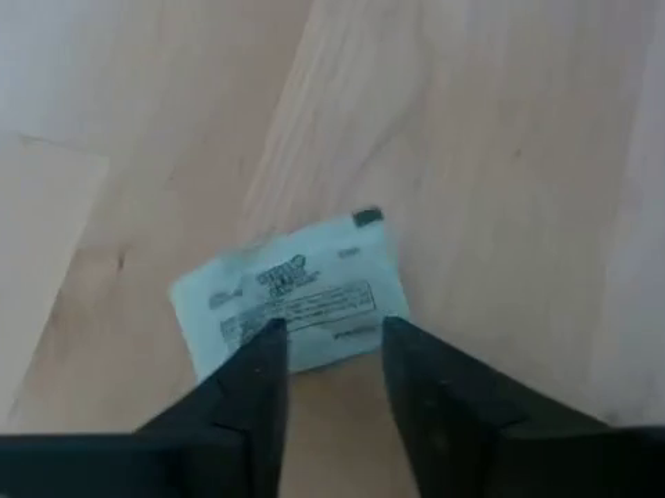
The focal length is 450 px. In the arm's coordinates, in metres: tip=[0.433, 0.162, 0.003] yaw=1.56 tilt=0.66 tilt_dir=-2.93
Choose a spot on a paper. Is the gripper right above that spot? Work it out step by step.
Paper: pixel (316, 278)
Going straight down, the gripper lands at: (333, 333)
Offset right in the image ≈ -0.004 m
Offset up in the image ≈ 0.014 m
Image right, in the arm's axes = (cos(yaw), sin(yaw)) = (cos(1.56), sin(1.56)) = (0.011, 1.000)
Image up, in the arm's axes = (-sin(yaw), cos(yaw)) = (-1.000, 0.011)
Move = offset right · image right + offset up · image up = -0.004 · (0.011, 1.000) + 0.014 · (-1.000, 0.011) = (-0.014, -0.004) m
Target = tip + move = (0.433, 0.162) + (-0.014, -0.004) = (0.419, 0.158) m
Length of the move = √((-0.014)² + (-0.004)²) = 0.015 m
Lined up (within 0.02 m)? 0.015 < 0.02, so yes
